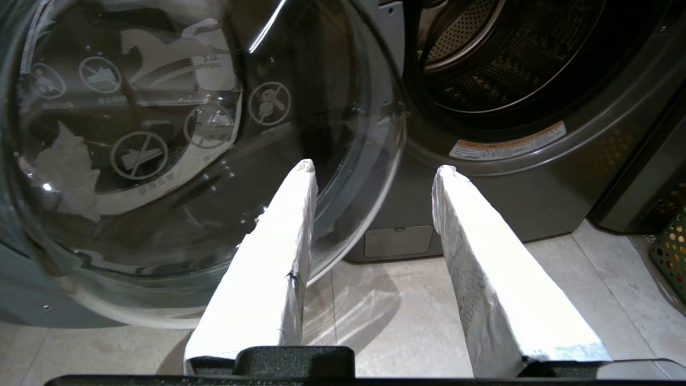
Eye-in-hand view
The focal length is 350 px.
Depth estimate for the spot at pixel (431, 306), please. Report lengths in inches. 34 in
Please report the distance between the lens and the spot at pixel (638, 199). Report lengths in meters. 0.87 m
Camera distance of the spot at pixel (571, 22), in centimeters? 74 cm
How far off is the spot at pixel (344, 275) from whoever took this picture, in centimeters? 92 cm
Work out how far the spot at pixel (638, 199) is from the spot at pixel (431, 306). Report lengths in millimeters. 589 mm
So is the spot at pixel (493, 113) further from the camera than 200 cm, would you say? no
